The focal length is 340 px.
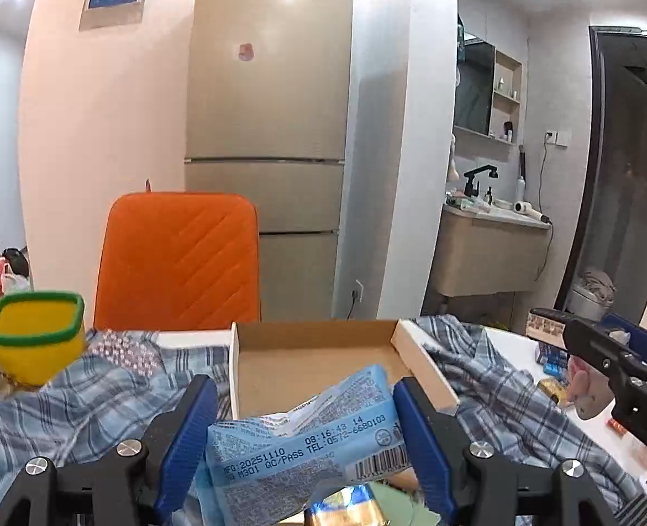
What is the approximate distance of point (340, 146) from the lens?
1078 mm

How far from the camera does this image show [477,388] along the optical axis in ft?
1.255

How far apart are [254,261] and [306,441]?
57.8 centimetres

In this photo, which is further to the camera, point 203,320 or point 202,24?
point 202,24

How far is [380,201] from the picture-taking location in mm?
1397

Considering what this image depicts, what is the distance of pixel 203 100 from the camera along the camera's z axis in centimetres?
89.5

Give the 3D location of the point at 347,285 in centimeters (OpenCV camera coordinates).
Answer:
(12.4, 11.3, 173.3)

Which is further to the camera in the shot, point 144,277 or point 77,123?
point 77,123

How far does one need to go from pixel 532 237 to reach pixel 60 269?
2470 millimetres

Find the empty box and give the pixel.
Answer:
[319, 366]

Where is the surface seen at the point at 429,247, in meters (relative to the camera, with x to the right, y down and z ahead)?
(0.452, -0.070, 1.410)

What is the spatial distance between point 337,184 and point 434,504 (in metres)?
1.106

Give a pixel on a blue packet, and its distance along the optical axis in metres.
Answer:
[297, 455], 0.088 metres

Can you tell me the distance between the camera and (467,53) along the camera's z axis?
5.079 feet

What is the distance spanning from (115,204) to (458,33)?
148.7 cm

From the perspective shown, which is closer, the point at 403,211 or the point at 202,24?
the point at 202,24

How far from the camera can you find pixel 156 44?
3.773 ft

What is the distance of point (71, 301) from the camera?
35.3cm

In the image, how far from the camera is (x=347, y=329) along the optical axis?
1.542 feet
